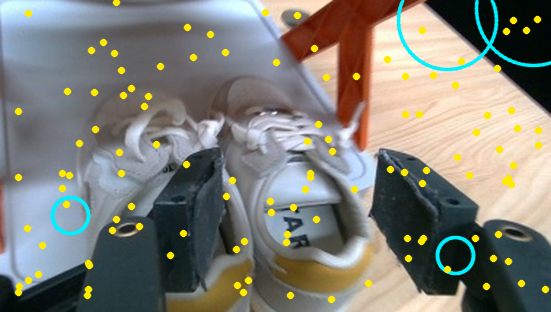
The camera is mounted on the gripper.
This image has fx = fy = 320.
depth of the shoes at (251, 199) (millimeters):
135
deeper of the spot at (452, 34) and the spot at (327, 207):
spot at (452, 34)
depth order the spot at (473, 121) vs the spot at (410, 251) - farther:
spot at (473, 121)
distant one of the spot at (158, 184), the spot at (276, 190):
spot at (276, 190)
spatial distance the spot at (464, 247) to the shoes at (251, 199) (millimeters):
83
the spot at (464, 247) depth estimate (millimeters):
71
